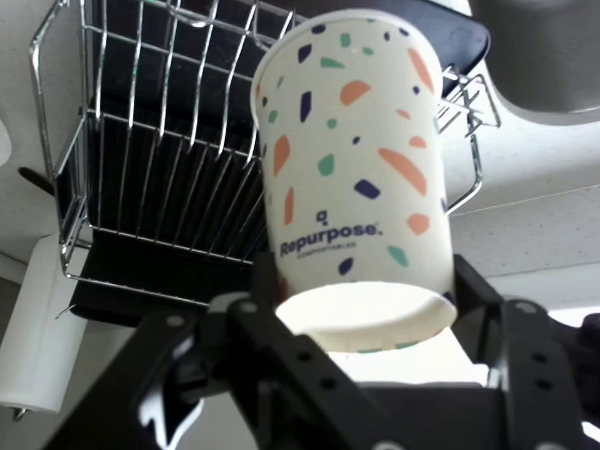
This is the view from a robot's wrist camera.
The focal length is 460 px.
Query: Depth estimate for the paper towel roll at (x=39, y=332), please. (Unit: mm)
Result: 744mm
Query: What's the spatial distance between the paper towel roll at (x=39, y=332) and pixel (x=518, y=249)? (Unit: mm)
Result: 746mm
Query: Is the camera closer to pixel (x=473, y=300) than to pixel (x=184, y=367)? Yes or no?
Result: no
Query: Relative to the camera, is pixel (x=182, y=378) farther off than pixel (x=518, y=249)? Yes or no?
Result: no
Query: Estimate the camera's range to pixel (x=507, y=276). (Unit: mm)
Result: 605mm
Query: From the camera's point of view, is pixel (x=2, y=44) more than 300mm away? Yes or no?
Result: yes
